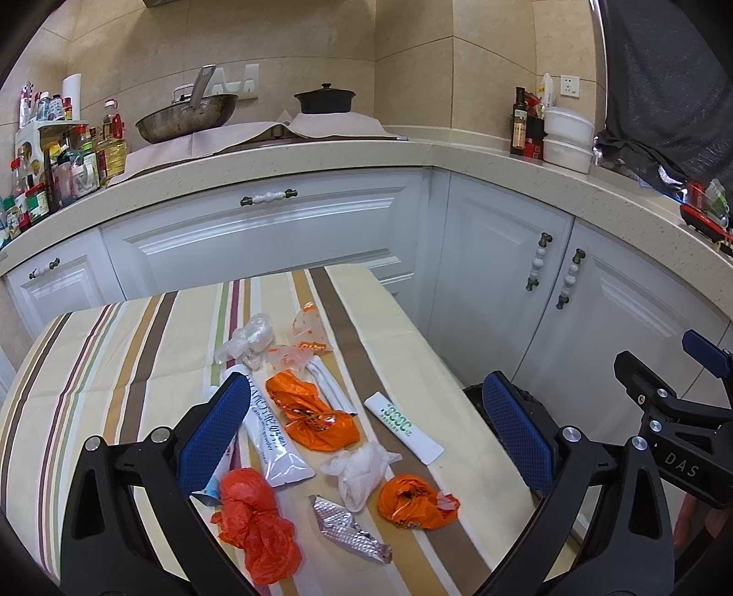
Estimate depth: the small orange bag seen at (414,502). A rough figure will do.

16 centimeters

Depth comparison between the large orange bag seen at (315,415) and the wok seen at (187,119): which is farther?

the wok

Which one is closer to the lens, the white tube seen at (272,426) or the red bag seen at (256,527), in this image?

the red bag

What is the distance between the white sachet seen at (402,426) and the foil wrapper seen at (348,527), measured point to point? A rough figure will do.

11 centimeters

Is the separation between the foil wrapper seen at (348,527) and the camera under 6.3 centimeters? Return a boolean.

false

